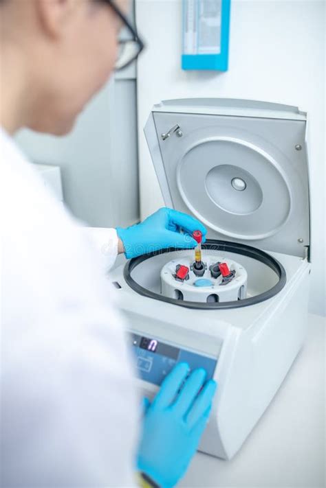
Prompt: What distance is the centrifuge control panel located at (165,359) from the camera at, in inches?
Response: Approximately 36.3 in

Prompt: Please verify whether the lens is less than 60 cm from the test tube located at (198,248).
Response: No

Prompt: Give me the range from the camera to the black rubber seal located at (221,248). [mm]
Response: Approximately 1241 mm

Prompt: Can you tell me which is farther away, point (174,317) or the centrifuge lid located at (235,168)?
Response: The centrifuge lid located at (235,168)

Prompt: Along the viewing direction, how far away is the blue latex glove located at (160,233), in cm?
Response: Approximately 116.5 cm

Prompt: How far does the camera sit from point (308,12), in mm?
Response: Approximately 1173 mm

